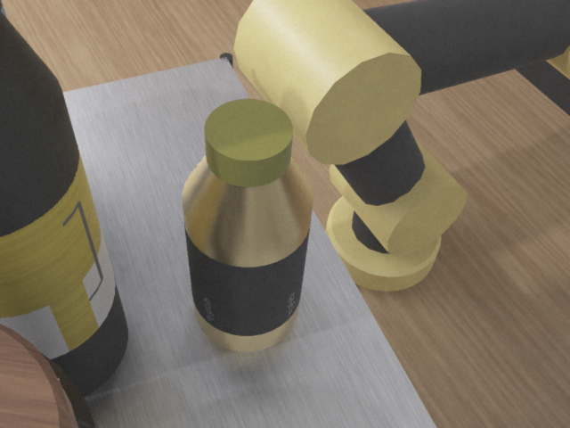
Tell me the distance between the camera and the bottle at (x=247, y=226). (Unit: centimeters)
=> 22.6cm
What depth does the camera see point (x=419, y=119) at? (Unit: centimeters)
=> 83.3cm
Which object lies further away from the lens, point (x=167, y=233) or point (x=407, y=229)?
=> point (x=407, y=229)
